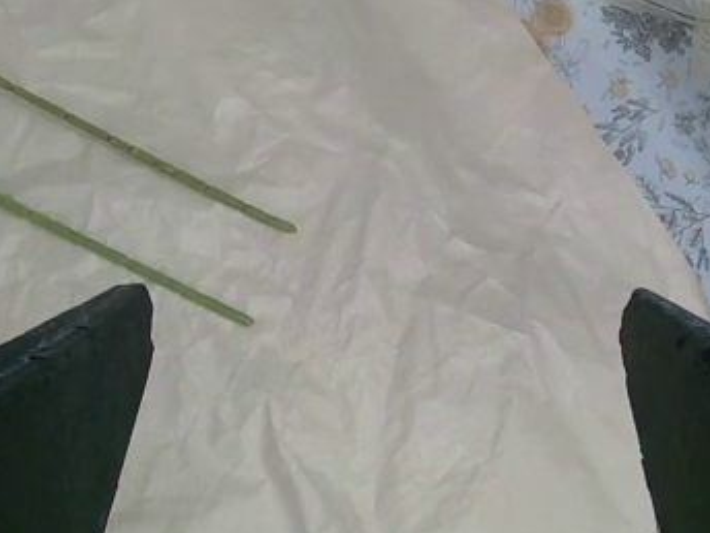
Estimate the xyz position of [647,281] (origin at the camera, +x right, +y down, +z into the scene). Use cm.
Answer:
(18.2, 1.0, 49.5)

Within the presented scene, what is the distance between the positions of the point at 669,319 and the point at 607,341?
1.215 feet

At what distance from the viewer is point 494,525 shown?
43.3 cm

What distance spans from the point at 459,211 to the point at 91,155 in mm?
203

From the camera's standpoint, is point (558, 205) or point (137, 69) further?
point (558, 205)

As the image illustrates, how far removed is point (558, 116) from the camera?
1.649 ft

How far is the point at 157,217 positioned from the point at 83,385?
0.298m

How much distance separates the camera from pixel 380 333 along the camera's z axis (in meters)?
0.436

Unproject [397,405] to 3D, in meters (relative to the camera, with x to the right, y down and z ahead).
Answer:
(0.023, 0.073, 0.431)

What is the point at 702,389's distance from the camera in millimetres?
109

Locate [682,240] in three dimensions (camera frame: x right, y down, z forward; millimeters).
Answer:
(216, -17, 520)

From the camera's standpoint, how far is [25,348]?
112mm

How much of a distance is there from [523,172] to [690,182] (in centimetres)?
13.4

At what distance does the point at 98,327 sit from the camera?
126 millimetres

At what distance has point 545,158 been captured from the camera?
493 millimetres

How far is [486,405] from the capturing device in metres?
0.446

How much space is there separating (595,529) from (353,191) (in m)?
0.231

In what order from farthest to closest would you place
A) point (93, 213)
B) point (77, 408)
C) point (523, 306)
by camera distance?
point (523, 306) → point (93, 213) → point (77, 408)

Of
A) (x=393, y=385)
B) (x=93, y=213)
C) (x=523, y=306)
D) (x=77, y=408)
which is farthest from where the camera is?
(x=523, y=306)

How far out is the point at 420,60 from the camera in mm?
479

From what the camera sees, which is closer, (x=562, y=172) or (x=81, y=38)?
(x=81, y=38)

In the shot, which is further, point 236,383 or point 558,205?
point 558,205

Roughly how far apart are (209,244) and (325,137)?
9.0 cm
